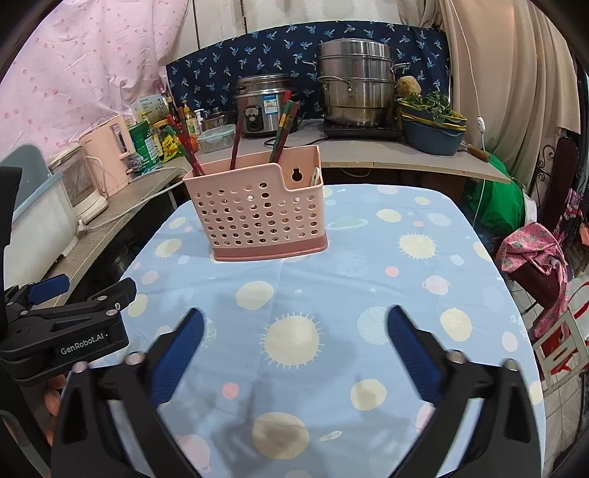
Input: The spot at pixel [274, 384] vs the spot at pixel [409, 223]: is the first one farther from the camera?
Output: Nope.
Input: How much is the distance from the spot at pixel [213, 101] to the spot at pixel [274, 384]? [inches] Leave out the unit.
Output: 50.4
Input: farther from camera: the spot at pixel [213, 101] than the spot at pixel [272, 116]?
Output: Yep.
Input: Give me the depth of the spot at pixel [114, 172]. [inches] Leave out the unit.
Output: 21.0
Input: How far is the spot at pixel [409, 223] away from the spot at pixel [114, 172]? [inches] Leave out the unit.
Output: 32.6
